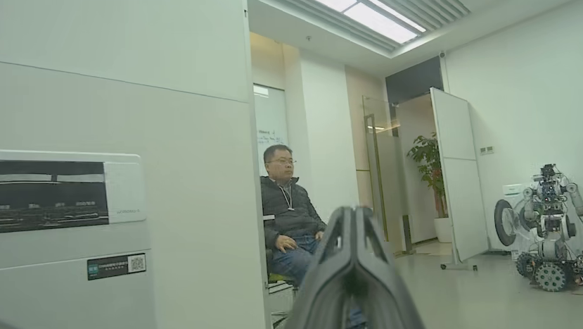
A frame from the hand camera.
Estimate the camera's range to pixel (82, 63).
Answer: 1.038 m
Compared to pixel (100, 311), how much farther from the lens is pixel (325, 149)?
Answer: 3.513 m
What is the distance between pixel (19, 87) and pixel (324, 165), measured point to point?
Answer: 3.133 m
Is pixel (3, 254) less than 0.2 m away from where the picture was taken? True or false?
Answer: false
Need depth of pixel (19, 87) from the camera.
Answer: 0.945 m
